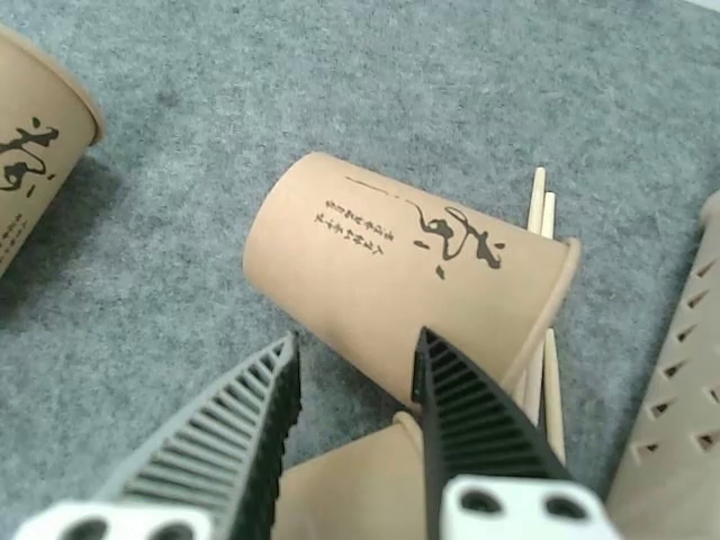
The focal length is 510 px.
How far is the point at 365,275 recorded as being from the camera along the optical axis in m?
0.142

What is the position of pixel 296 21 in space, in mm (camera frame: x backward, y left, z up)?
(-262, 28, 126)

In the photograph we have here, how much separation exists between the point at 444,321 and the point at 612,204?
144mm

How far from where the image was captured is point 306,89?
24.4 centimetres

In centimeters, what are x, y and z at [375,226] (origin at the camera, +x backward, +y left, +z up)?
(-14.5, -0.7, 1.2)

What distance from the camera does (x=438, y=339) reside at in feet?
0.406

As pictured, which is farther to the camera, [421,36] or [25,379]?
[421,36]

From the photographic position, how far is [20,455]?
0.569 feet

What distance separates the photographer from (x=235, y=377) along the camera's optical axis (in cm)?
11.0

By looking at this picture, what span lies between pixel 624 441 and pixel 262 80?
0.218m

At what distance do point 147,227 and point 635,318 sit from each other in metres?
0.204

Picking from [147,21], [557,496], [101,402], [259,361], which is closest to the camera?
[557,496]

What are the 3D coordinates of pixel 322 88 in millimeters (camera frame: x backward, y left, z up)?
(-245, 14, 86)

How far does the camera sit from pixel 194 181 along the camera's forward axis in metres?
0.220

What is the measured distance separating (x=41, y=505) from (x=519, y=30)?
0.978 ft

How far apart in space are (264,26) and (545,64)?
0.473 ft

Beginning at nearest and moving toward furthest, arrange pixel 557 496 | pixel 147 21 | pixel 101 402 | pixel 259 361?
pixel 557 496, pixel 259 361, pixel 101 402, pixel 147 21

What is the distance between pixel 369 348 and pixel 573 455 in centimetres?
10.0

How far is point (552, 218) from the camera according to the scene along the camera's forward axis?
0.226 metres

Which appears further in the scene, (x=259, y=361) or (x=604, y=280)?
(x=604, y=280)

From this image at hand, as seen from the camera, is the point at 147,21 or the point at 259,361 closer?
the point at 259,361

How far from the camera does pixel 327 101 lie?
9.53 inches

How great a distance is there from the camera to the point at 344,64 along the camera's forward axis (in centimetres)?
25.3
